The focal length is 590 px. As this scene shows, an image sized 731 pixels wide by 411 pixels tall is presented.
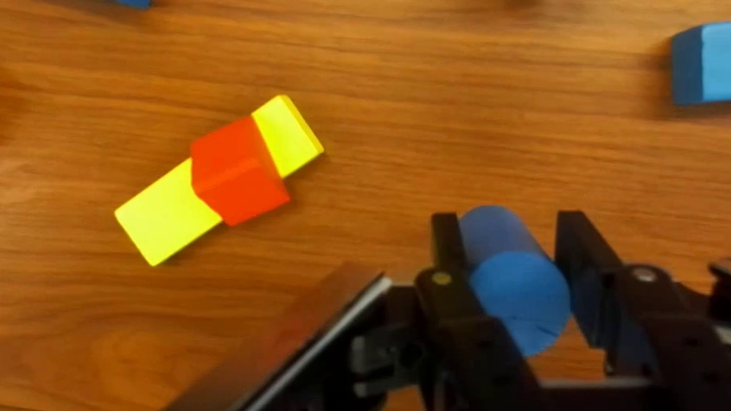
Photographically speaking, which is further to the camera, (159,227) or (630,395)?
(159,227)

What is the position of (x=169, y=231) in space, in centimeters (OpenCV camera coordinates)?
(-8.3, 1.1, 26.0)

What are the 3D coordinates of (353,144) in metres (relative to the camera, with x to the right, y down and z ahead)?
(-0.005, -0.027, 0.258)

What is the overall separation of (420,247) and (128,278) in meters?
0.138

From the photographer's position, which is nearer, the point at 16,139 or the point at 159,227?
the point at 159,227

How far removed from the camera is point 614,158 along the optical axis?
0.791 feet

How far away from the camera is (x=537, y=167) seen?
24.7 centimetres

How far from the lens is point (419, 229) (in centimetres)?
26.0

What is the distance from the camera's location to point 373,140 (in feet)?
0.841

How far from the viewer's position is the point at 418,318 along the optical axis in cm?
11.5

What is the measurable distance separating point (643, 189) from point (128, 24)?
236mm

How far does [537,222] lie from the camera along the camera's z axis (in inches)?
9.88

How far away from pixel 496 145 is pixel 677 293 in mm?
143

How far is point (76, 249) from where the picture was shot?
28.7 cm

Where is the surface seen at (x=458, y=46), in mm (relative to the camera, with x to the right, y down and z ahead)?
(39, -67, 244)

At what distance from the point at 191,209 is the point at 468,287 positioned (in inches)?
6.60

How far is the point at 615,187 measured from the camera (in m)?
0.243

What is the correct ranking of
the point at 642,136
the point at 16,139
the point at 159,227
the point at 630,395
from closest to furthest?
the point at 630,395 < the point at 642,136 < the point at 159,227 < the point at 16,139

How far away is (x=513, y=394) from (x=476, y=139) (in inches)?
7.00

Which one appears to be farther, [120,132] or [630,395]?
[120,132]

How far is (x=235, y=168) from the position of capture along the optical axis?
0.230 metres

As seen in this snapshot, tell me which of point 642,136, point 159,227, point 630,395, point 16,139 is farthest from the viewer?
point 16,139

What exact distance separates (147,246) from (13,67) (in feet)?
0.338
